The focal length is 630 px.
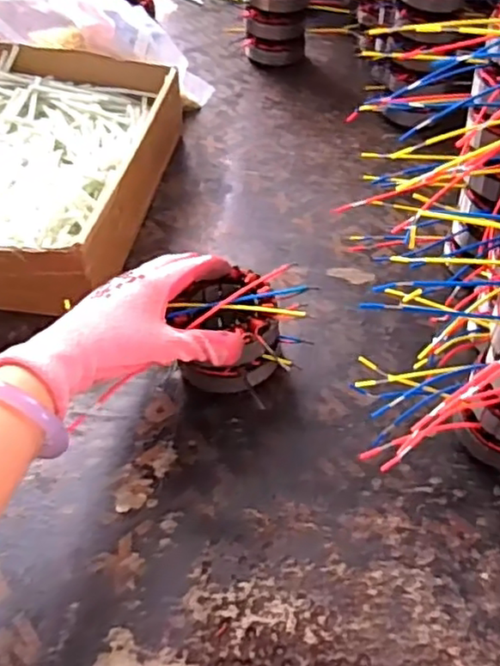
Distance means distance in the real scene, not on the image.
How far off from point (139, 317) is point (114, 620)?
19.3 centimetres

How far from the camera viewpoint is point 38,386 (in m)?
0.393

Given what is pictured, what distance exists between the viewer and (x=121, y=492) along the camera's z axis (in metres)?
0.493

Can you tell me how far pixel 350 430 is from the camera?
0.517m

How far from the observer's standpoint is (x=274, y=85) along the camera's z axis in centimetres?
84.8

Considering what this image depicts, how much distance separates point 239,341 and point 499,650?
0.269 meters

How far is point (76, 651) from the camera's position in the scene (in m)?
0.431

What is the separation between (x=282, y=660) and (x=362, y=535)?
95 mm

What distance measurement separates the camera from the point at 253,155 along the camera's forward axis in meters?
0.748

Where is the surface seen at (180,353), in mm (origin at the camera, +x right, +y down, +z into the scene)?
(-43, 11, 455)

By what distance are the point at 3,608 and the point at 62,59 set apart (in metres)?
0.567

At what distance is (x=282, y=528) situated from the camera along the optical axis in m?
0.471

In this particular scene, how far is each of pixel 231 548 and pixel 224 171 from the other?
43.1cm

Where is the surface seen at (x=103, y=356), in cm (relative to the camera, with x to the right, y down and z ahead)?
(-8.8, 1.2, 42.4)

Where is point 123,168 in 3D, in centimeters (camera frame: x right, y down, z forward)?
(-11.1, -15.6, 59.6)

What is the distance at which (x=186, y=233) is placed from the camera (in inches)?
26.10

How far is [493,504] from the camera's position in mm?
465
